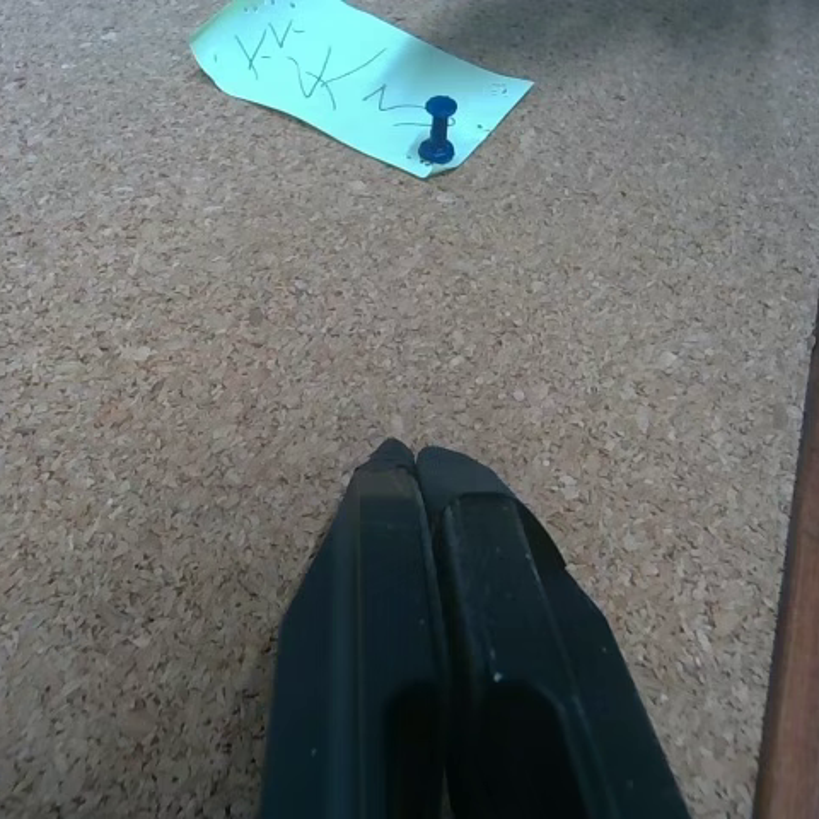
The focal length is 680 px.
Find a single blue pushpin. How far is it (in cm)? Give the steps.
Location: (437, 135)
Edges: (435, 163), (440, 97)
Apparent size = sqrt((440 - 435)^2 + (163 - 97)^2) = 66 px
Actual size: about 1.3 cm
Distance = focal length * actual size / apparent size = 680 * 1.3 / 66 = 13.4 cm
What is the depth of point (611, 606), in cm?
9.5
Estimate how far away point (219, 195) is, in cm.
13.7
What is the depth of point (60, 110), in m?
0.149
